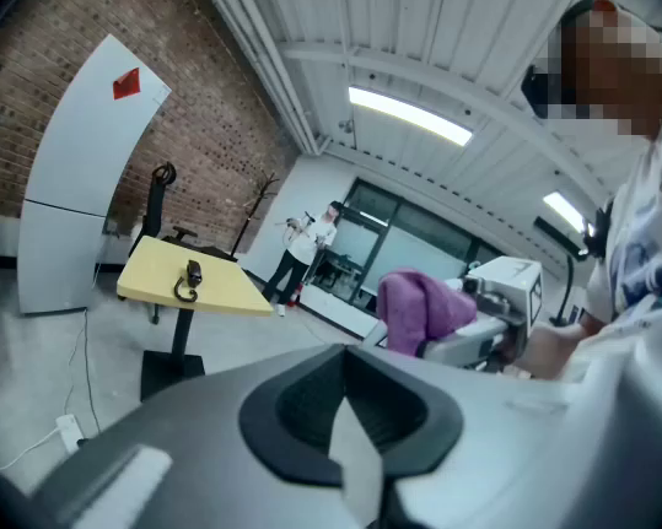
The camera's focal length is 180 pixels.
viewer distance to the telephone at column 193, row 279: 2.0 feet
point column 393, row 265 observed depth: 10.5 feet
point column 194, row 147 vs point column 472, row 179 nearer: point column 194, row 147
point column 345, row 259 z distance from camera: 10.7 feet
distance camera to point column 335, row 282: 10.8 feet
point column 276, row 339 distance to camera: 6.4 feet
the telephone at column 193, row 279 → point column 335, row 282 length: 9.0 feet
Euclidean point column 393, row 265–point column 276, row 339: 7.4 feet
